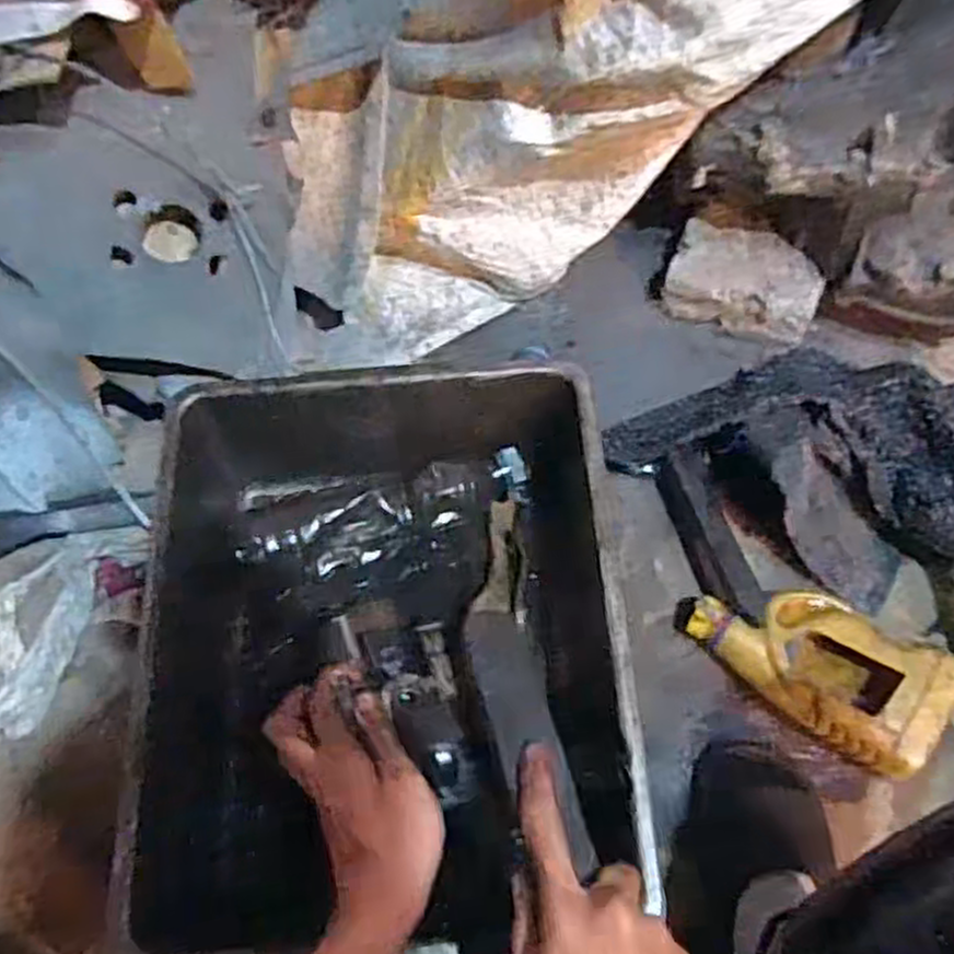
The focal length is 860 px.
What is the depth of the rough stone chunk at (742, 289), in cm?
97.1
